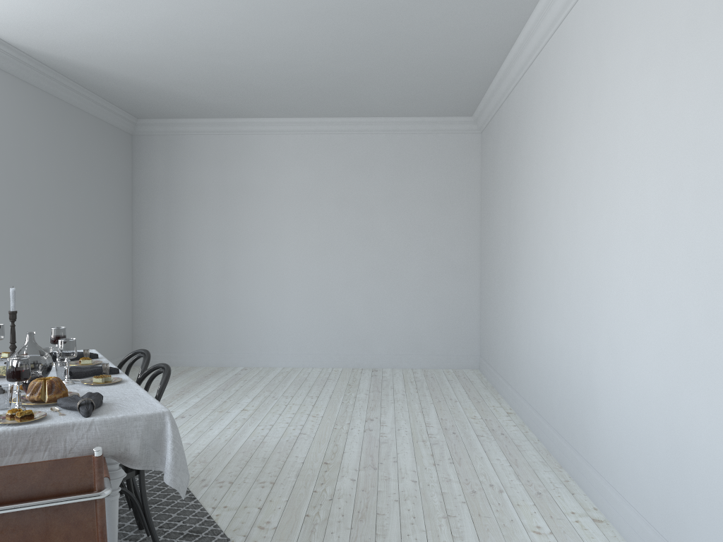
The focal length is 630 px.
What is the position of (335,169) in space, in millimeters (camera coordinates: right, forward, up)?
(-357, 8443, 1376)

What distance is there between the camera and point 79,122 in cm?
709

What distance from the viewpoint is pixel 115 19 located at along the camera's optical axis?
16.3ft

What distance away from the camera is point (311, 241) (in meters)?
8.47

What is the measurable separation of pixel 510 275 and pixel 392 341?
2.50 metres

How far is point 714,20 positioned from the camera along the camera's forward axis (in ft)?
7.90

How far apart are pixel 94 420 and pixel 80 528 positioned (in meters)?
0.42

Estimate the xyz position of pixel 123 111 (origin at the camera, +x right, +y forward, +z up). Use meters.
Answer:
(-3.02, 7.94, 2.02)

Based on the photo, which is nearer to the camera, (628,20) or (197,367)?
(628,20)

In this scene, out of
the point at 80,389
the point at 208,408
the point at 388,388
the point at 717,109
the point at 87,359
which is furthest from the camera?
the point at 388,388

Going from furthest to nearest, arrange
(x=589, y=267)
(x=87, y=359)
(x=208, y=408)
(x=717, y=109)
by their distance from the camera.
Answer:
1. (x=208, y=408)
2. (x=589, y=267)
3. (x=87, y=359)
4. (x=717, y=109)

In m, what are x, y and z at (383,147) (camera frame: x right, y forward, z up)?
(0.30, 8.42, 1.67)

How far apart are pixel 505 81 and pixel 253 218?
12.6ft

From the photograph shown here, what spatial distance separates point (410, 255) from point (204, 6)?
450 centimetres

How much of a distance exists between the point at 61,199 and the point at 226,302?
2.59 metres

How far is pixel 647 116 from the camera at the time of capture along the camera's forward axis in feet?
9.93

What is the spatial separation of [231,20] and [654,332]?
390cm

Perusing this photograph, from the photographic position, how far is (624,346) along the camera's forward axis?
3311mm

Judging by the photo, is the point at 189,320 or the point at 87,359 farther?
the point at 189,320

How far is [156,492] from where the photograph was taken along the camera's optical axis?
3842 millimetres

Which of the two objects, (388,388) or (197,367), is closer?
(388,388)

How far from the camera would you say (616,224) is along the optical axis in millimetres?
3430

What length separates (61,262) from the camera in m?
6.71
